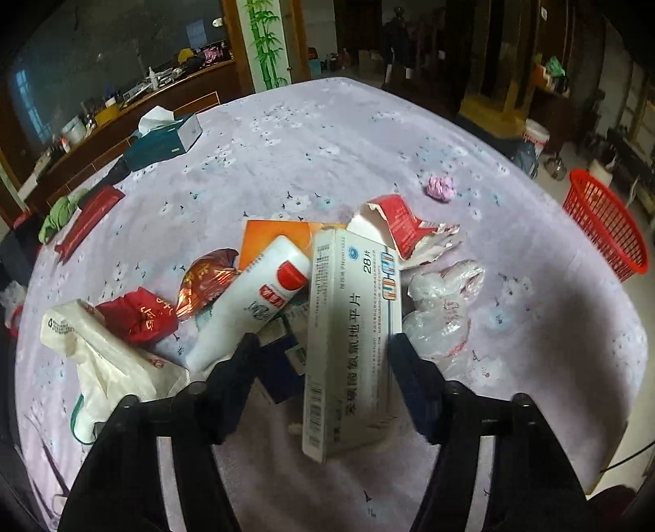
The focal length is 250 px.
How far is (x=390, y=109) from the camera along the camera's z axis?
1.245 ft

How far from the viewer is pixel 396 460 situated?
0.118m

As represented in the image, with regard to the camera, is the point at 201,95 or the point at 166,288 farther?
the point at 201,95

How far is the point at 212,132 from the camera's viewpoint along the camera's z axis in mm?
394

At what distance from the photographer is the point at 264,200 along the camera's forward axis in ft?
0.837

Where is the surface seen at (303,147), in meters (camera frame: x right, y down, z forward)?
(-0.031, -0.170, 0.313)

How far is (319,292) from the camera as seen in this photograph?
0.112 meters

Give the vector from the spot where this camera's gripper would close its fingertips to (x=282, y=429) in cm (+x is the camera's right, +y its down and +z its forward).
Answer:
(-2.7, 6.4, 0.5)

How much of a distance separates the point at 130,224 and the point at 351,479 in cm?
37.8

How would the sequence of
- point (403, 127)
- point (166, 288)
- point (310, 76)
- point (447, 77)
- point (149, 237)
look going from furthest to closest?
point (447, 77) → point (310, 76) → point (403, 127) → point (149, 237) → point (166, 288)

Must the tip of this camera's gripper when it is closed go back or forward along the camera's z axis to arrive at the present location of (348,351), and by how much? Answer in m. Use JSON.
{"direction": "back", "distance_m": 0.027}

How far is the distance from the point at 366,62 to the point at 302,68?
2777 mm

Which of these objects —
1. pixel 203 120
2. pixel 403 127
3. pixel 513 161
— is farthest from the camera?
pixel 513 161

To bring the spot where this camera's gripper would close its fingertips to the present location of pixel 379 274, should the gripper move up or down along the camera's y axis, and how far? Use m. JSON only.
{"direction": "up", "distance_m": 0.034}

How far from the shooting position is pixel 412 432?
127 millimetres

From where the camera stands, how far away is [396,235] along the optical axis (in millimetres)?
181

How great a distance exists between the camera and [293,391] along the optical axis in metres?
0.121

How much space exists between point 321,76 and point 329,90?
3.704 metres

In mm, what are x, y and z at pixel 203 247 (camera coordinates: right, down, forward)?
(-121, -25, 226)

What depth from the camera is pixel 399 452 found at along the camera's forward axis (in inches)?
4.74

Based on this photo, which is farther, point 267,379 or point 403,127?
point 403,127

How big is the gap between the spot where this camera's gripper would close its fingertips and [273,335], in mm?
28

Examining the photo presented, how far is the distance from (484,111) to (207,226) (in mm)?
2141

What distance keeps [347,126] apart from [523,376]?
0.389 m

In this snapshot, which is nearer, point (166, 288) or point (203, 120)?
point (166, 288)

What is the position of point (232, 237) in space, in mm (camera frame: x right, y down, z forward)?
(-90, -33, 229)

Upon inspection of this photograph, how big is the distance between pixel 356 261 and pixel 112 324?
0.188 m
